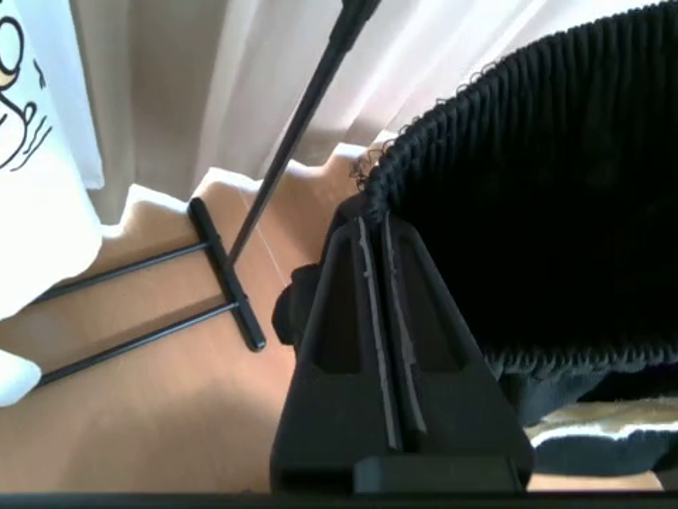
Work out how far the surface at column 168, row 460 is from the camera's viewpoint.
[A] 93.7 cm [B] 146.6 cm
A
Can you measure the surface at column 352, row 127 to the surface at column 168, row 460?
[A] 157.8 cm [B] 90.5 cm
B
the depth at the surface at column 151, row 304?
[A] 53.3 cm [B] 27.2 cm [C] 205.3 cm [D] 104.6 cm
D
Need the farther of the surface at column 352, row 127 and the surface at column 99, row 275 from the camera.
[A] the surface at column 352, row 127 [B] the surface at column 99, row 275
A
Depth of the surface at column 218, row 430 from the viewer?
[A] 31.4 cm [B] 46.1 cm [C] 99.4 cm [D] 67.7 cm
C
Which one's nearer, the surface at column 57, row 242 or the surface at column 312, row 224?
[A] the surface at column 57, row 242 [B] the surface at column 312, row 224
A
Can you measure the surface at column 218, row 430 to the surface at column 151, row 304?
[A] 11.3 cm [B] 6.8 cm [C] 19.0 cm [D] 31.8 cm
D
